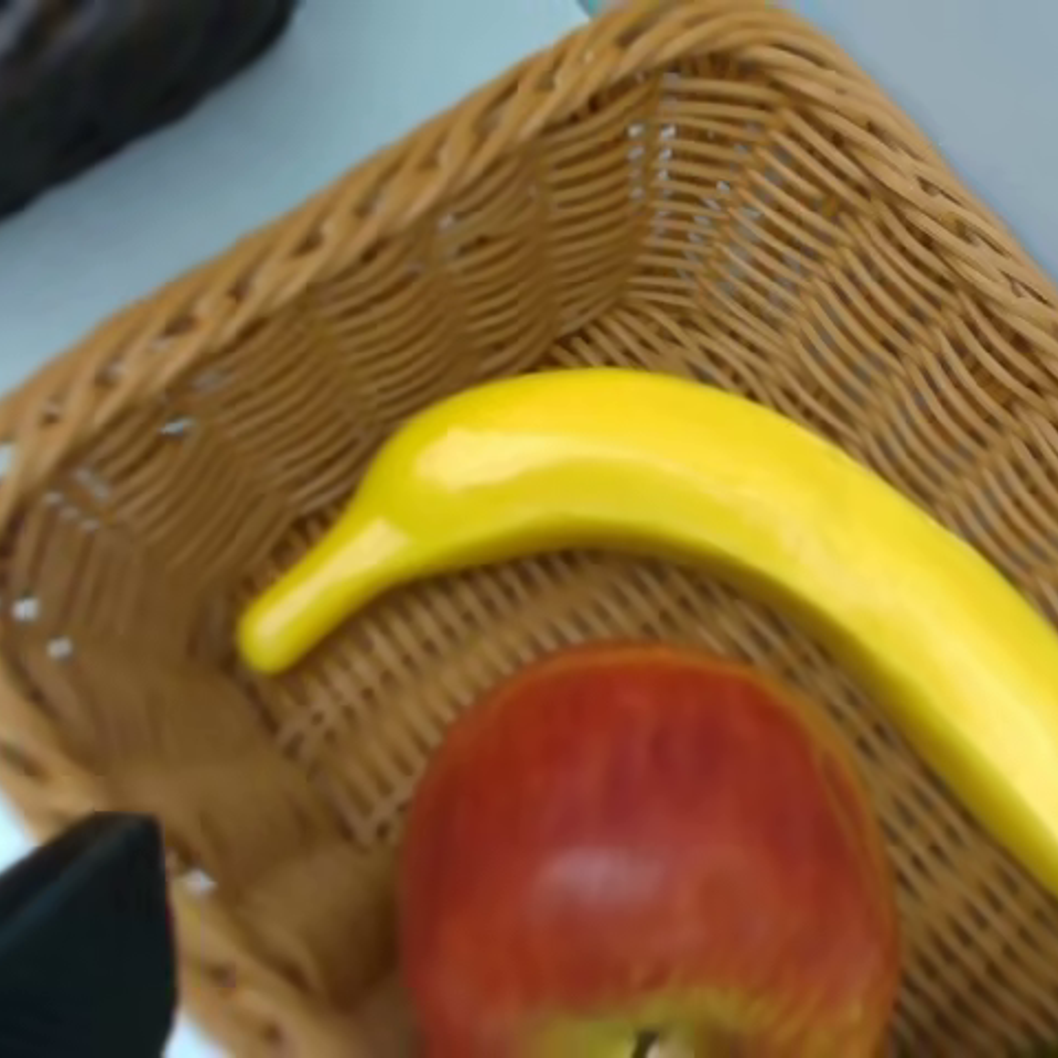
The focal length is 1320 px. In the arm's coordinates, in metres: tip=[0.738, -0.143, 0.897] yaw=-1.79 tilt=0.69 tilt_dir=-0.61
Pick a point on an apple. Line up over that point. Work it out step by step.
Apple: at (642, 858)
Spot straight below the gripper: (559, 875)
Gap right in the picture ≈ 0.010 m
Gap up in the picture ≈ 0.002 m
Picture right, in the arm's axes = (cos(yaw), sin(yaw)) = (cos(-1.79), sin(-1.79)) = (-0.217, -0.976)
Picture up, in the arm's axes = (-sin(yaw), cos(yaw)) = (0.976, -0.217)
Move = gap right · picture right + gap up · picture up = 0.010 · (-0.217, -0.976) + 0.002 · (0.976, -0.217) = (0.000, -0.010) m
Target = tip + move = (0.738, -0.143) + (0.000, -0.010) = (0.738, -0.153) m
Distance to move = √(0.000² + (-0.010)²) = 0.010 m
Lined up before the move (within 0.02 m)? 0.010 < 0.02, so yes
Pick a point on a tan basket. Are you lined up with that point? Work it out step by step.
Tan basket: at (686, 192)
Spot straight below the gripper: (559, 875)
Gap right in the picture ≈ 0.038 m
Gap up in the picture ≈ 0.132 m
Picture right, in the arm's axes = (cos(yaw), sin(yaw)) = (cos(-1.79), sin(-1.79)) = (-0.217, -0.976)
Picture up, in the arm's axes = (-sin(yaw), cos(yaw)) = (0.976, -0.217)
Move = gap right · picture right + gap up · picture up = 0.038 · (-0.217, -0.976) + 0.132 · (0.976, -0.217) = (0.121, -0.066) m
Target = tip + move = (0.738, -0.143) + (0.121, -0.066) = (0.859, -0.209) m
Distance to move = √(0.121² + (-0.066)²) = 0.138 m
Lined up (within 0.02 m)? 0.138 ≥ 0.02, so no
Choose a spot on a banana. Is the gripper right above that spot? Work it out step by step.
Banana: at (598, 457)
Spot straight below the gripper: (559, 875)
Gap right in the picture ≈ 0.017 m
Gap up in the picture ≈ 0.072 m
Picture right, in the arm's axes = (cos(yaw), sin(yaw)) = (cos(-1.79), sin(-1.79)) = (-0.217, -0.976)
Picture up, in the arm's axes = (-sin(yaw), cos(yaw)) = (0.976, -0.217)
Move = gap right · picture right + gap up · picture up = 0.017 · (-0.217, -0.976) + 0.072 · (0.976, -0.217) = (0.067, -0.032) m
Target = tip + move = (0.738, -0.143) + (0.067, -0.032) = (0.805, -0.175) m
Distance to move = √(0.067² + (-0.032)²) = 0.074 m
Lined up (within 0.02 m)? 0.074 ≥ 0.02, so no
